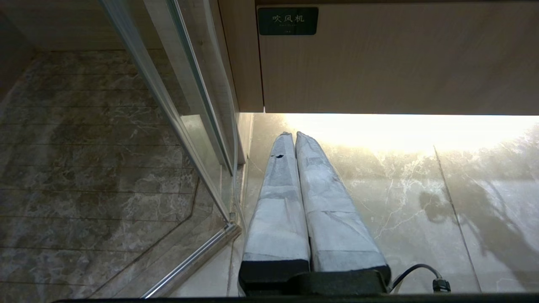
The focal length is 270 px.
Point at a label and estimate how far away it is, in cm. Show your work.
Position in the image: (287, 21)
Opposite edges: (258, 21), (317, 21)
Size in pixels = 317 − 258 = 59 px
Physical size ≈ 9.4 cm
Distance from the camera = focal length × physical size / size in pixels = 270 × 9.4 / 59 = 43.0 cm
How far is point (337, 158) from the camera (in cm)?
76.0
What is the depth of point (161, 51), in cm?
31.0
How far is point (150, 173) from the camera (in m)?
0.73
